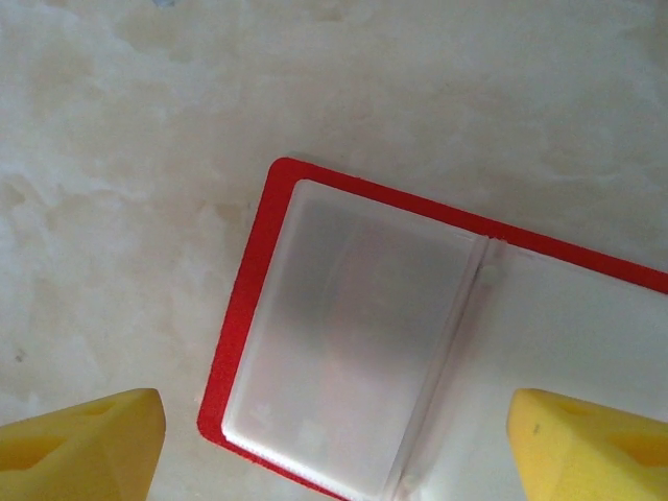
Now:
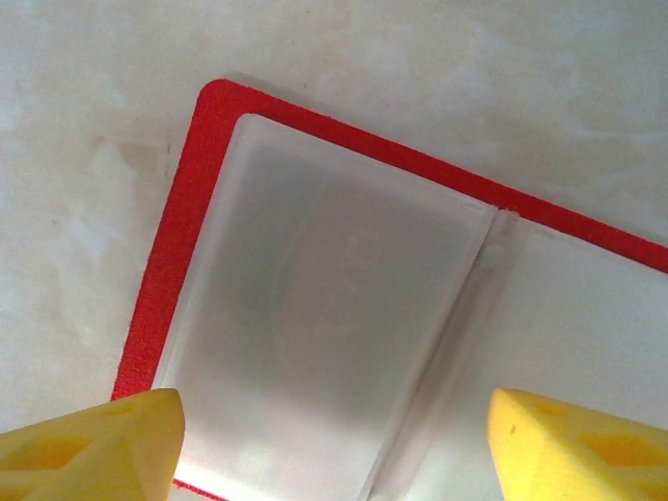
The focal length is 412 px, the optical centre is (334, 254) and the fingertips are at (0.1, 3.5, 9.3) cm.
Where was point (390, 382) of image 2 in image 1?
[413, 373]
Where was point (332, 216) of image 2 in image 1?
[363, 249]
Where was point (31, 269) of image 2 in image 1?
[154, 295]
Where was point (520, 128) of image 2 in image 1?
[504, 177]
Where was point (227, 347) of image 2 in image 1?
[288, 347]
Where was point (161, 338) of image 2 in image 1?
[242, 342]
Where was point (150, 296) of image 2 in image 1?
[235, 311]
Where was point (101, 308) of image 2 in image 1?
[200, 321]
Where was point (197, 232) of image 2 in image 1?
[268, 264]
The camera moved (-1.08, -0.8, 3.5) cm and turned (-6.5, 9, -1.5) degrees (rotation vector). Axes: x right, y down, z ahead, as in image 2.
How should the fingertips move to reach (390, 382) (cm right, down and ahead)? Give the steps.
Match in image 1: (413, 373)
Lens distortion: small
Without the rotation = (413, 373) rotated by (6.5, -9, 1.5) degrees = (344, 323)
Parallax in y = 323 - 382 = -59 px
Pixels from centre = 323 - 254 = 69 px
Depth = (focal length * move down - pixels from centre * move ahead) / parallax = (412 * (-0.8) - 69 * 3.5) / (-59) = (-329.6 - 241.5) / (-59) = -571.1 / (-59) = 9.7 cm
Right of the camera = (x - centre x) * depth / focal length = (390 - 334) * 9.7 / 412 = 1.3 cm
Down from the camera = (y - centre y) * depth / focal length = (382 - 254) * 9.7 / 412 = 3.0 cm
Offset = (right, down, depth) - fingertips = (1.3, 3.0, 9.7) - (0.1, 3.5, 9.3) = (1.2, -0.5, 0.4) cm
Would closing now pinch that exact spot? maybe
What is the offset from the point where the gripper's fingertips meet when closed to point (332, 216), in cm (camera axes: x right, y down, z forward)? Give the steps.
Match in image 1: (363, 249)
Lens distortion: small
Without the rotation = (363, 249) rotated by (6.5, -9, 1.5) degrees = (299, 202)
Parallax in x = 299 - 332 = -33 px
Pixels from centre = 299 - 334 = -35 px
Depth = (focal length * move right - pixels from centre * move ahead) / parallax = (412 * (-1.08) - (-35) * 3.5) / (-33) = (-444.96 - (-122.5)) / (-33) = -322.46 / (-33) = 9.8 cm
Right of the camera = (x - centre x) * depth / focal length = (332 - 334) * 9.8 / 412 = 0.0 cm
Down from the camera = (y - centre y) * depth / focal length = (216 - 254) * 9.8 / 412 = -0.9 cm
Offset = (right, down, depth) - fingertips = (0.0, -0.9, 9.8) - (0.1, 3.5, 9.3) = (-0.1, -4.4, 0.5) cm
Would closing now pinch that exact spot? no
